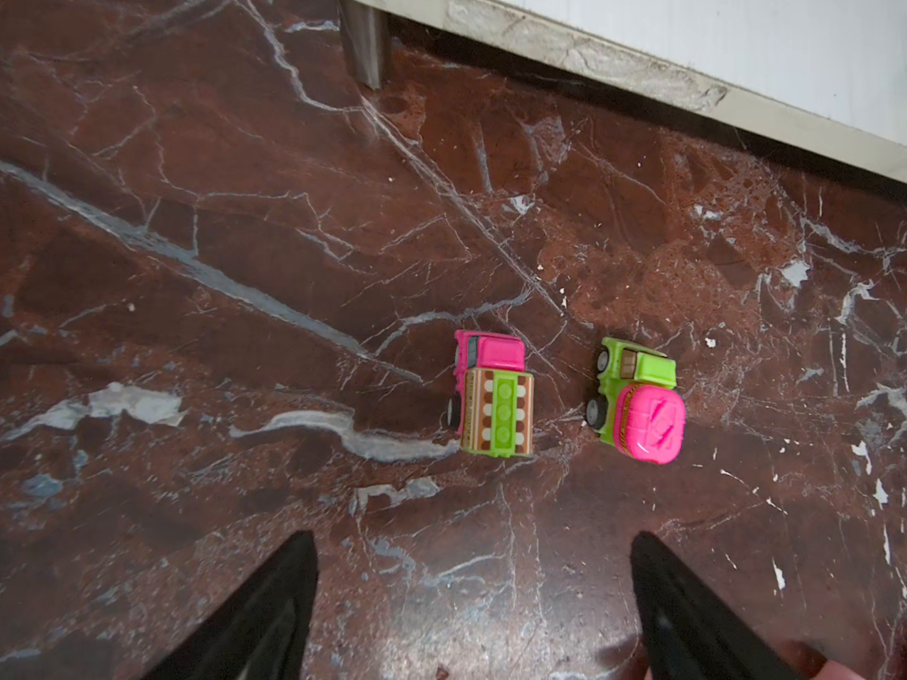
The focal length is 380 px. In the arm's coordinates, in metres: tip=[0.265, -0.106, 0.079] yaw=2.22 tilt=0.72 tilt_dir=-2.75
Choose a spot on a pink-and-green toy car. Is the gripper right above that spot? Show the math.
Pink-and-green toy car: at (636, 409)
Spot straight below the gripper: (437, 505)
Error right in the picture ~ 0.076 m
Error up in the picture ~ 0.037 m
Picture right, in the arm's axes = (cos(yaw), sin(yaw)) = (cos(2.22), sin(2.22)) = (-0.605, 0.797)
Picture up, in the arm's axes = (-sin(yaw), cos(yaw)) = (-0.797, -0.605)
Move = error right * picture right + error up * picture up = 0.076 * (-0.605, 0.797) + 0.037 * (-0.797, -0.605) = (-0.075, 0.038) m
Target = tip + move = (0.265, -0.106) + (-0.075, 0.038) = (0.190, -0.068) m
Distance to move = sqrt((-0.075)**2 + 0.038**2) = 0.084 m
Lined up (within 0.02 m)? 0.084 >= 0.02, so no
